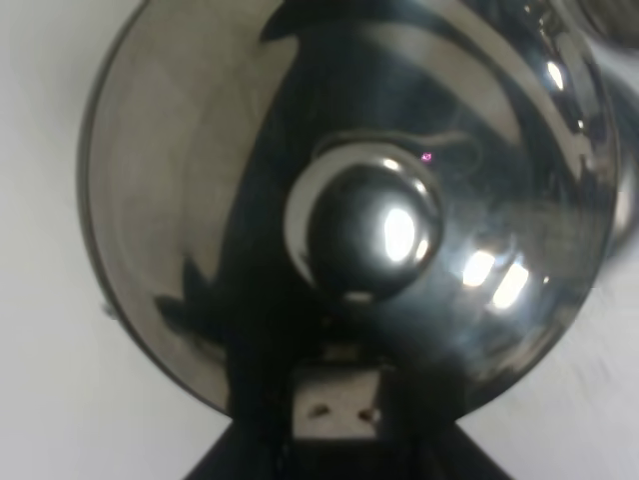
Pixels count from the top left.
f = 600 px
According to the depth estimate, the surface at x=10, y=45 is 291 millimetres from the camera.
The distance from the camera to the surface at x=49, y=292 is 306 millimetres.
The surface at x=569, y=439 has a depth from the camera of 263 millimetres.
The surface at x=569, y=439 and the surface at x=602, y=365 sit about 35 millimetres from each other.
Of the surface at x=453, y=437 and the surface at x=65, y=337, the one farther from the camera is the surface at x=65, y=337.
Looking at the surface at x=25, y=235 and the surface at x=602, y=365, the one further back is the surface at x=25, y=235.
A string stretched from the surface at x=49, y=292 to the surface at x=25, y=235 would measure 30 millimetres.
